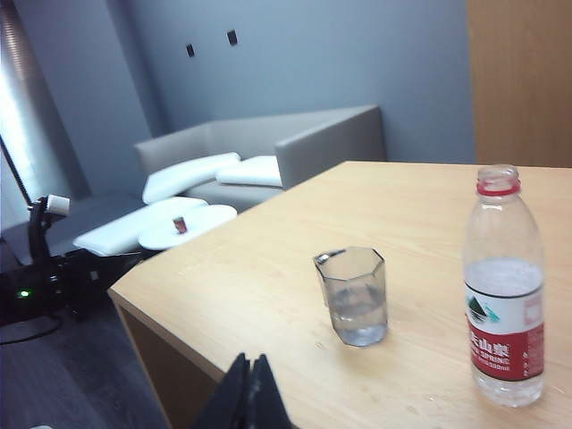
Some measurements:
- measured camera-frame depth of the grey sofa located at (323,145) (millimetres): 2192
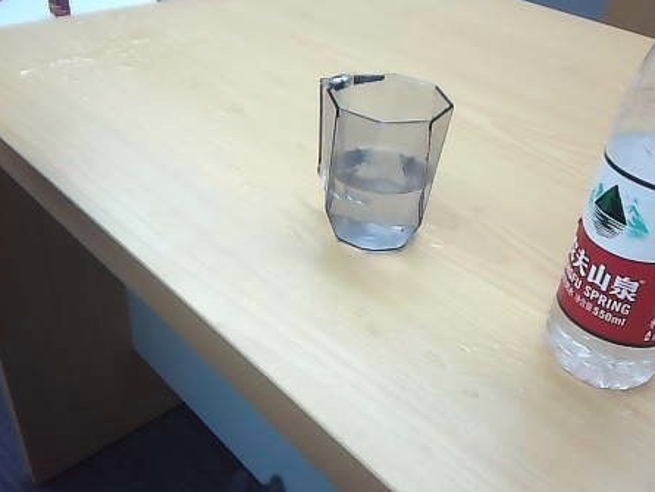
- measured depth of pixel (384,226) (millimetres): 454
